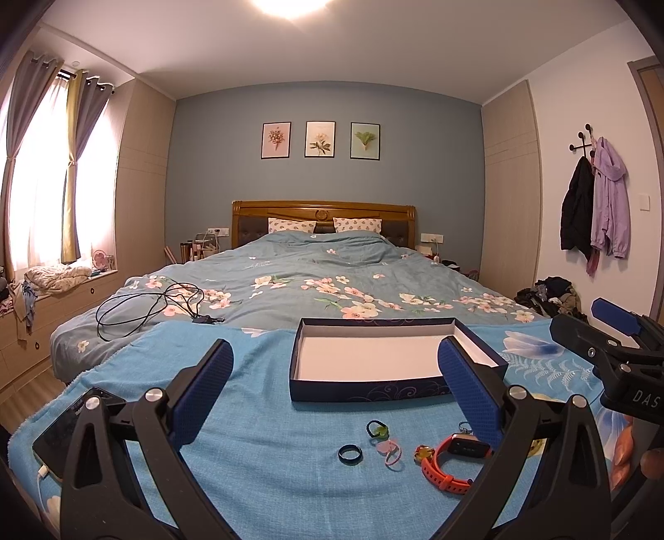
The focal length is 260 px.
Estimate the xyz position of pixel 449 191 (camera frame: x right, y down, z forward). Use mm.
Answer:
(1189, -797, 2395)

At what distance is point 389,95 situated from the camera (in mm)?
2204

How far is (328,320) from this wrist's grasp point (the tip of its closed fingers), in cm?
32.1

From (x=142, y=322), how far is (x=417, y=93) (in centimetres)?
298.3

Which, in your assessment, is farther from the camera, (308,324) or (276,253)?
(276,253)

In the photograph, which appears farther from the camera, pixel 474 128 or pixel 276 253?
pixel 474 128

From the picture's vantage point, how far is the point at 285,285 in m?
0.861

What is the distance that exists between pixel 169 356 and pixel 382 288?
0.893 metres

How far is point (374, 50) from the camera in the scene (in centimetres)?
157.7

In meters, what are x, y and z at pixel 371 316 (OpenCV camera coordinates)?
(0.100, 0.132, 0.688)

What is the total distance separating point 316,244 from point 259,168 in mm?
1071

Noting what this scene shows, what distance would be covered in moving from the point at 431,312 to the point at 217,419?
728mm

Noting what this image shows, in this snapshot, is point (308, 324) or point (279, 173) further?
point (279, 173)

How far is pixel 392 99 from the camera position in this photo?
87.08 inches

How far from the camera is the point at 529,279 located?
5.623 feet

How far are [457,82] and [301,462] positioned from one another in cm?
291.9

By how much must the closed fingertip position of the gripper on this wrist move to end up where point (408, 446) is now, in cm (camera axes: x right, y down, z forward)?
(7.2, 14.0, 6.9)

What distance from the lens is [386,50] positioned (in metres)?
1.559

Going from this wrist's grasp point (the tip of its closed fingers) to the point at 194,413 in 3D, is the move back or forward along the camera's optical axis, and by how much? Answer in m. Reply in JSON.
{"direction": "back", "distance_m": 0.063}

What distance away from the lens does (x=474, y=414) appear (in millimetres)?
69

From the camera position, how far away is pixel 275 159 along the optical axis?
2338 mm

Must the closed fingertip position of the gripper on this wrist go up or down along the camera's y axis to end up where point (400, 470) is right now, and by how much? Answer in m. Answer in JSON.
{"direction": "down", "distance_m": 0.145}

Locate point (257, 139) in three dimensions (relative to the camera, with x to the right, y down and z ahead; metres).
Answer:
(-0.791, -1.309, 2.292)

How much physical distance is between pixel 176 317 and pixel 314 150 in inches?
83.64

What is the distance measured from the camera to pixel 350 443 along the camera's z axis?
0.206m

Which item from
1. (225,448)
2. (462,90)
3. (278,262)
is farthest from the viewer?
(462,90)

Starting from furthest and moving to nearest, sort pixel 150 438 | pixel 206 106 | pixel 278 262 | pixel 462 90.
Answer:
pixel 206 106
pixel 462 90
pixel 278 262
pixel 150 438
